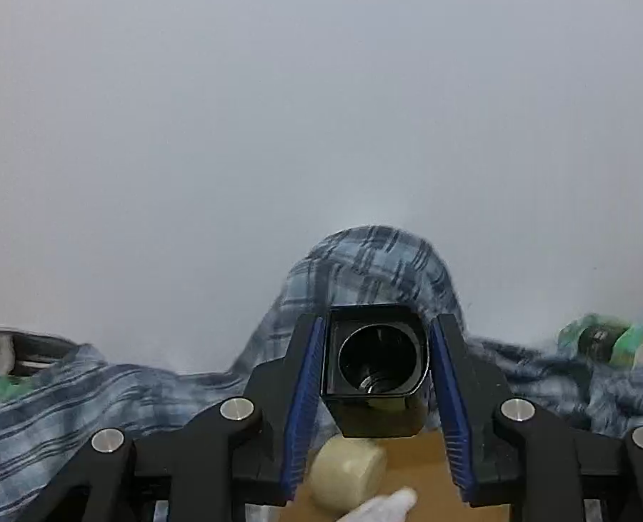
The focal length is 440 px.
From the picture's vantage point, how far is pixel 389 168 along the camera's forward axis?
1.841 feet

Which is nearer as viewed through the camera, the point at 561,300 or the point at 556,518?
the point at 556,518

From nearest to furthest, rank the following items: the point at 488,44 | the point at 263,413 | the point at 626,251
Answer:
1. the point at 263,413
2. the point at 488,44
3. the point at 626,251

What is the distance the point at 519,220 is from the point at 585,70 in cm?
27.3

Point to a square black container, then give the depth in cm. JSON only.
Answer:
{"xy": [374, 370], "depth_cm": 12.8}

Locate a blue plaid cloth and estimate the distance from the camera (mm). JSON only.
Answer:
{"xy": [376, 265], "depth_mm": 442}

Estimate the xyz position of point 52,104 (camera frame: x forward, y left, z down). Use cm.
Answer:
(48.9, 37.4, -19.7)

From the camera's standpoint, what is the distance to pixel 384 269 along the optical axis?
44.1cm

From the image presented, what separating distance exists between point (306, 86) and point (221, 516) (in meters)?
0.534

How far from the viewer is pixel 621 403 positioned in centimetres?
39.6

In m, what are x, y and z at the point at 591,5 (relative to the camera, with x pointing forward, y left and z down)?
(0.527, -0.434, -0.413)

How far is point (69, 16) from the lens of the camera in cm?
46.2

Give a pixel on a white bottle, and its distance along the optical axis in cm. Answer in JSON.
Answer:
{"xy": [374, 520], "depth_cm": 30.1}

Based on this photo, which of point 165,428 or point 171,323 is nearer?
point 165,428

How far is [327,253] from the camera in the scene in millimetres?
452

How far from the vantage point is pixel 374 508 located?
315mm

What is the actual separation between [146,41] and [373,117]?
0.320 m

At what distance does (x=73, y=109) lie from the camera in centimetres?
49.5

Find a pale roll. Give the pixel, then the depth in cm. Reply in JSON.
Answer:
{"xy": [346, 473], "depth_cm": 33.8}

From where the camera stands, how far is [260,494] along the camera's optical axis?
7.0cm

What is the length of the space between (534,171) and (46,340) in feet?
2.379
